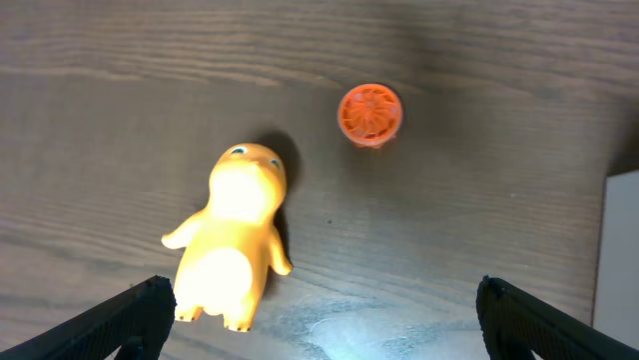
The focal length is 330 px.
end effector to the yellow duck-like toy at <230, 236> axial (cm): 12.2
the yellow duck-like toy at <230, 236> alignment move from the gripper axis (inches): left by 2.6; down by 2.6
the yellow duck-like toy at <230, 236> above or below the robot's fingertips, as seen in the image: above
